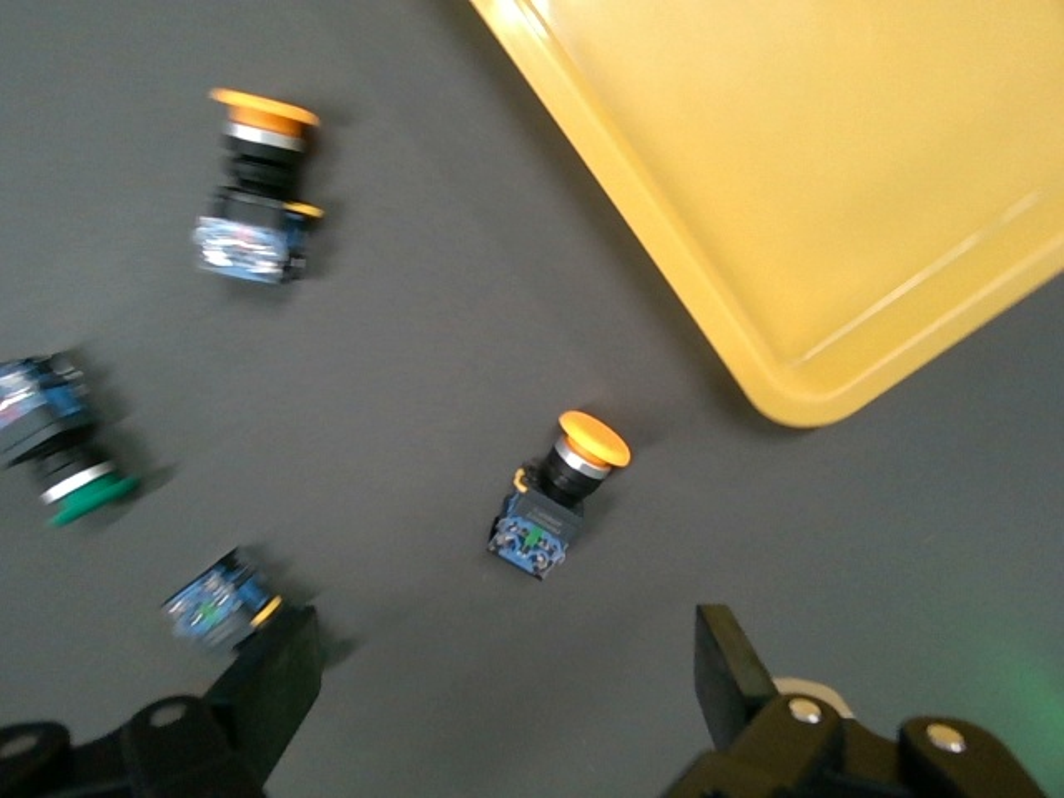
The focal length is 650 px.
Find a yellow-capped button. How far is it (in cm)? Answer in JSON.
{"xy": [589, 436], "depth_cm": 29.7}
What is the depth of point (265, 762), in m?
0.12
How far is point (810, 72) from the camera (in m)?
0.29
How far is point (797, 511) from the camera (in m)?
0.34
